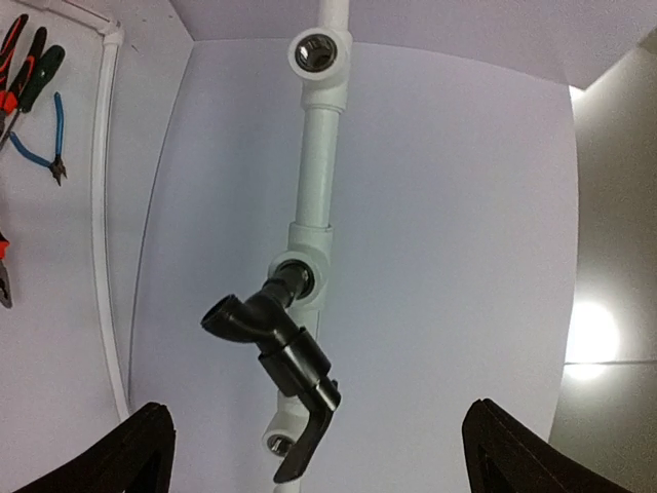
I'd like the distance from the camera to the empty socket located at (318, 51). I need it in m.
0.211
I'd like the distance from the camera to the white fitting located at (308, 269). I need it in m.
0.237
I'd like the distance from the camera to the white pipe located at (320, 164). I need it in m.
0.244
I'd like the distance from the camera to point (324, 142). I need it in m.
0.240
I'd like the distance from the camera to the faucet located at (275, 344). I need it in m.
0.166
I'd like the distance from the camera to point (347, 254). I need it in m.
0.655
